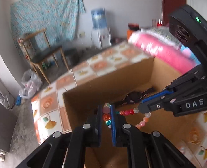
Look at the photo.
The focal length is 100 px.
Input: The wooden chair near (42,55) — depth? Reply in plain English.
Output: The wooden chair near (42,55) has a depth from the camera of 92.8 cm.
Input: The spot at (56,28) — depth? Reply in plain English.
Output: The spot at (56,28) has a depth from the camera of 126.2 cm.
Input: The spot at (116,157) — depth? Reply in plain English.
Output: The spot at (116,157) has a depth from the camera of 18.3 cm.
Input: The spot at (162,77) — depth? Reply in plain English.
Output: The spot at (162,77) has a depth from the camera of 28.1 cm.
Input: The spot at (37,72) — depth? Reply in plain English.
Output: The spot at (37,72) has a depth from the camera of 115.4 cm.
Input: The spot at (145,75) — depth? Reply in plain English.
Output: The spot at (145,75) has a depth from the camera of 30.2 cm.
